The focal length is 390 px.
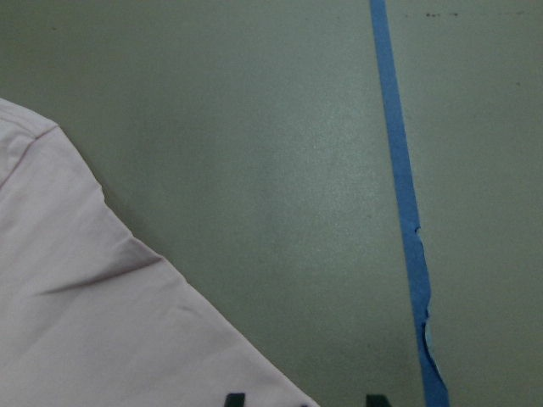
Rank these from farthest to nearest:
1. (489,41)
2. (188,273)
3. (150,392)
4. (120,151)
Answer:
(489,41) → (120,151) → (188,273) → (150,392)

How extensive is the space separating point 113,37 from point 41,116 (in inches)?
2.74

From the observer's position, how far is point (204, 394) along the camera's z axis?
0.555 ft

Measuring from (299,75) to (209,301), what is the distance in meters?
0.14

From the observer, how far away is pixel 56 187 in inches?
8.29

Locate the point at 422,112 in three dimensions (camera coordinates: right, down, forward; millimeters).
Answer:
(86, -52, 226)

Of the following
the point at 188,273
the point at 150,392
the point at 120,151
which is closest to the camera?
the point at 150,392

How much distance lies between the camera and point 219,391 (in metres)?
0.17

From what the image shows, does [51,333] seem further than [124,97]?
No

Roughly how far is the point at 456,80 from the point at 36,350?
264 millimetres

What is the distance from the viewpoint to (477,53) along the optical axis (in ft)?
0.80

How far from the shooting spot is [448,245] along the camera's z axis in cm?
19.3

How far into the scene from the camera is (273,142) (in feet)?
0.72

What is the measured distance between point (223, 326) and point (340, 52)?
0.18 meters

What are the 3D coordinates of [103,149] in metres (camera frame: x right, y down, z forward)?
(-0.095, -0.030, 0.220)

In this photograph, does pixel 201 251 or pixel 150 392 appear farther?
pixel 201 251

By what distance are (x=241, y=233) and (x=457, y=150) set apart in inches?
4.98

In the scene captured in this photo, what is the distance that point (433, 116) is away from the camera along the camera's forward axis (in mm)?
224

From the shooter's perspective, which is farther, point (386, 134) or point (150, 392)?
point (386, 134)

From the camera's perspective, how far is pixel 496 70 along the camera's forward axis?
237mm

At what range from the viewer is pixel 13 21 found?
0.26m

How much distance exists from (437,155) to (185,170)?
0.14 m

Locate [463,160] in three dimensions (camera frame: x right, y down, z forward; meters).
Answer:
(0.103, -0.023, 0.212)
